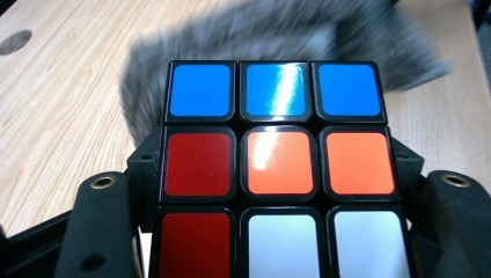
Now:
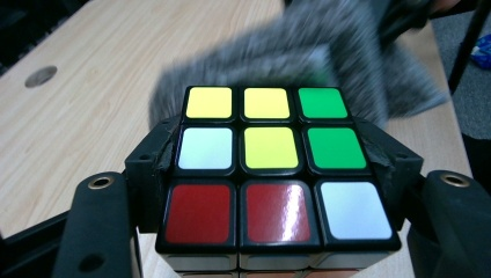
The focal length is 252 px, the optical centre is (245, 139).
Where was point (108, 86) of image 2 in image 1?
[89, 50]
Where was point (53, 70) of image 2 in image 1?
[28, 34]
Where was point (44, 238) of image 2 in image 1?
on the gripper
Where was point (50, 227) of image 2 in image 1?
on the gripper
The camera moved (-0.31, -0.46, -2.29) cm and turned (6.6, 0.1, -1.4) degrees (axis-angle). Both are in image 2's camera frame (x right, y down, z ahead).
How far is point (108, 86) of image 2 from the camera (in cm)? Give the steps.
Match in image 1: (89, 50)
Lens distortion: small
Without the rotation = (89, 50) rotated by (-6.6, -0.1, 1.4) degrees = (95, 78)
Shift in x = 95 - 108 = -13 px
Pixels from centre = 95 - 245 = -150 px
Depth = (focal length * move right - pixels from centre * move ahead) / shift = (252 * (-0.31) - (-150) * (-2.29)) / (-13) = (-78.12 - 343.5) / (-13) = -421.62 / (-13) = 32.4 cm
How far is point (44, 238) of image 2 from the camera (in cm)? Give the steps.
Match in image 1: it moves with the camera, so can't triangulate
Estimated depth ~ 6.1 cm
